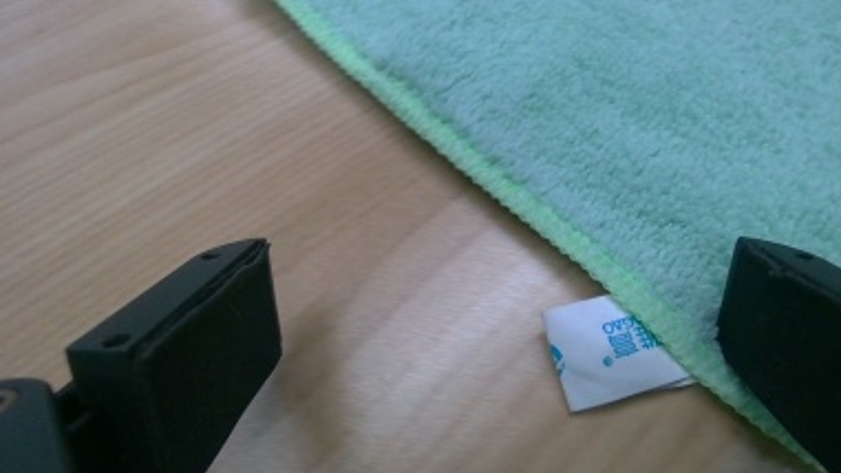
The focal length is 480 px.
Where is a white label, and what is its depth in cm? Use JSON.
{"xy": [608, 352], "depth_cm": 9.7}
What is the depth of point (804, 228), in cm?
9.7
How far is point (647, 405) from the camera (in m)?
0.094
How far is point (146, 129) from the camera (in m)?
0.129
